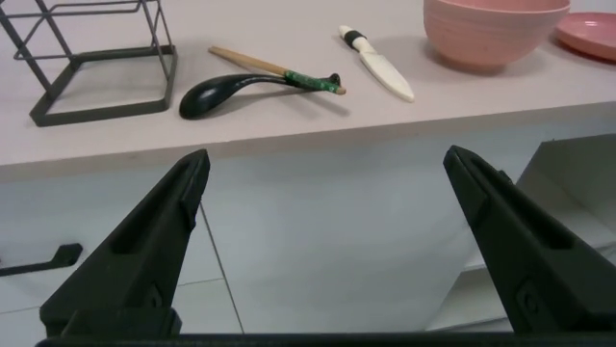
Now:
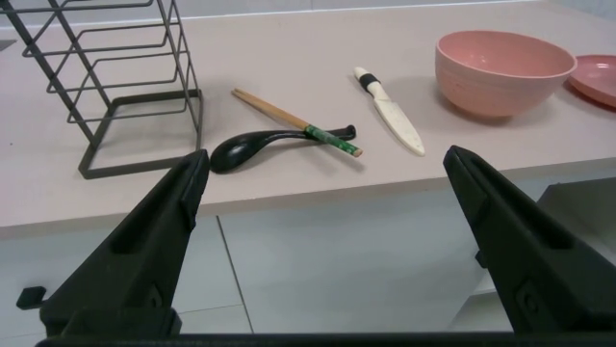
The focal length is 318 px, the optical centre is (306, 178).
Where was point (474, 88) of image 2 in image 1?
[465, 30]
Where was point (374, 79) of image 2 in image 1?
[360, 35]
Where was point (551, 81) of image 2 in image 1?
[548, 17]
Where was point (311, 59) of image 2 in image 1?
[294, 22]
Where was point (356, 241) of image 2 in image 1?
[343, 200]
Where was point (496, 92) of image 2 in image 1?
[488, 32]
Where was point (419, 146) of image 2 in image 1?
[407, 92]
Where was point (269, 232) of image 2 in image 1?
[248, 188]
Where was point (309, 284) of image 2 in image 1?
[294, 253]
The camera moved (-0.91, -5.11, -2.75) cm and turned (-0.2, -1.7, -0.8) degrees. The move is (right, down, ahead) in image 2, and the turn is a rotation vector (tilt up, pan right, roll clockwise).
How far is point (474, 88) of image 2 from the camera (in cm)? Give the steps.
Match in image 1: (465, 30)
Lens distortion: small
With the camera's turn undone = (465, 30) rotated by (0.2, 1.7, 0.8) degrees = (479, 29)
Shift in y = 29 - 88 = -59 px
Pixels from centre = 29 - 178 = -149 px
Depth = (focal length * move down - pixels from centre * move ahead) / shift = (318 * (-5.11) - (-149) * (-2.75)) / (-59) = (-1624.98 - 409.75) / (-59) = -2034.73 / (-59) = 34.5 cm
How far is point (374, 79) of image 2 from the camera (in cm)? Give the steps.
Match in image 1: (360, 35)
Lens distortion: small
With the camera's turn undone = (360, 35) rotated by (0.2, 1.7, 0.8) degrees = (372, 34)
Shift in y = 34 - 79 = -45 px
Pixels from centre = 34 - 178 = -144 px
Depth = (focal length * move down - pixels from centre * move ahead) / shift = (318 * (-5.11) - (-144) * (-2.75)) / (-45) = (-1624.98 - 396) / (-45) = -2020.98 / (-45) = 44.9 cm
